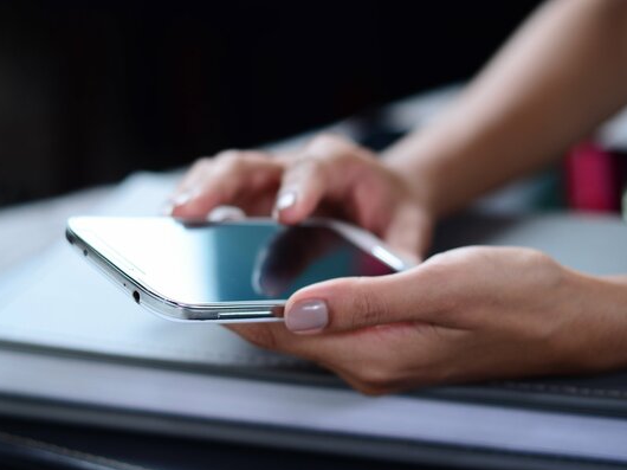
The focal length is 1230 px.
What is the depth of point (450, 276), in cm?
45.7
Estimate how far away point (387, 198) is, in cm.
65.2
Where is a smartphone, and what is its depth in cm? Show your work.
Position in the image: (225, 262)
Edges: (69, 240), (407, 264)
Size in pixels = √((407 - 69)² + (264 - 240)²) = 339 px
Actual size ≈ 13.8 cm
Depth = focal length × actual size / size in pixels = 1230 × 13.8 / 339 = 50.1 cm
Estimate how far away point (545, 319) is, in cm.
47.3
